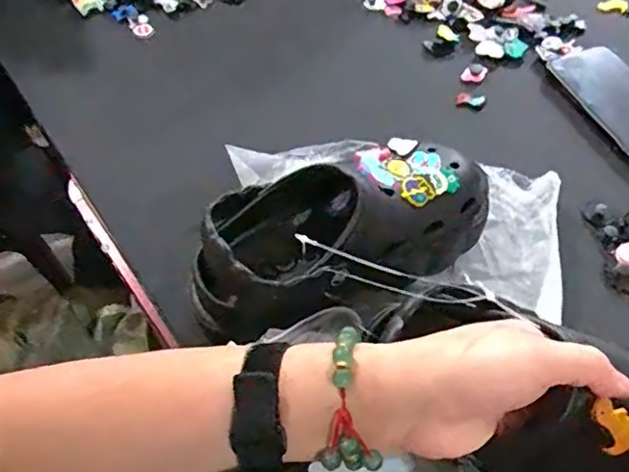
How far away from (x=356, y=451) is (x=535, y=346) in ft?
0.329

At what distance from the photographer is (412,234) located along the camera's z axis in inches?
16.91

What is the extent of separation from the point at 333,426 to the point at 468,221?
22.5 centimetres

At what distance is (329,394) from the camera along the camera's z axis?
28.3cm

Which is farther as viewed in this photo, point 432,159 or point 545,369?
point 432,159

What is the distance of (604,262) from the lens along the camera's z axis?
18.76 inches

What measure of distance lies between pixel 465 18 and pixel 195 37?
0.306 m

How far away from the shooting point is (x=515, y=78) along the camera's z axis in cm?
61.8

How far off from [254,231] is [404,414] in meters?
0.201

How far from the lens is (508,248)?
0.482 meters

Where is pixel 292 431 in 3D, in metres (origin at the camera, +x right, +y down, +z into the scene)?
(-0.011, 0.096, 0.284)

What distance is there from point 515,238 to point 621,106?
0.711ft

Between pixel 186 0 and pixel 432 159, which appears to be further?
pixel 186 0

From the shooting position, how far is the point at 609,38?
65.6cm

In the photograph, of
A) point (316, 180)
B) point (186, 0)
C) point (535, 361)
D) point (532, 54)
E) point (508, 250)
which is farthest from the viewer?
point (186, 0)

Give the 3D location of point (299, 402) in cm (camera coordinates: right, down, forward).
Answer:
(-0.7, 8.1, 28.4)

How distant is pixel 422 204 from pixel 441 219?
0.073 ft

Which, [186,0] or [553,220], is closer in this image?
[553,220]

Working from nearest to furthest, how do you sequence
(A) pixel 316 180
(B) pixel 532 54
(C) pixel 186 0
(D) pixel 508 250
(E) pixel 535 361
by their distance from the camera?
(E) pixel 535 361
(A) pixel 316 180
(D) pixel 508 250
(B) pixel 532 54
(C) pixel 186 0

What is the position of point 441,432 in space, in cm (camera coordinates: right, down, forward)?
(6.3, 9.8, 28.7)

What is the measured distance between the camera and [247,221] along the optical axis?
429 millimetres

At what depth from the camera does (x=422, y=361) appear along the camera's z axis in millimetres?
280

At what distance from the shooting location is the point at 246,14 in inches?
28.41
